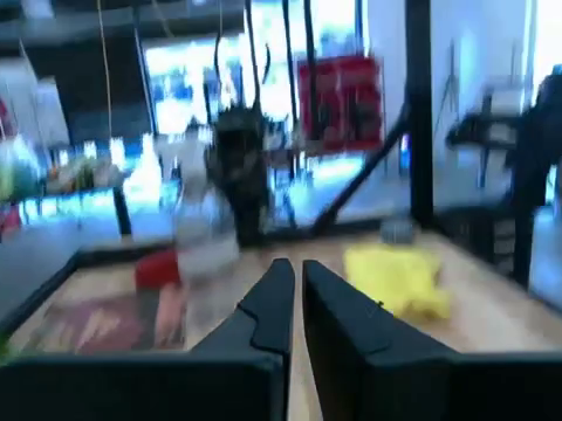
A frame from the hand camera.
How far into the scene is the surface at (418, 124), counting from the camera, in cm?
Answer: 74.6
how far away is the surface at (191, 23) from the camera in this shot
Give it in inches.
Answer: 164.1
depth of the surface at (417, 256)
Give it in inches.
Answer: 23.1
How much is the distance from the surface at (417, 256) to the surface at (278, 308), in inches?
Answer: 21.8
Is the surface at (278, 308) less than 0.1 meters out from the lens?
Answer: yes
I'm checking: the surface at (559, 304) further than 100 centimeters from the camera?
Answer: no
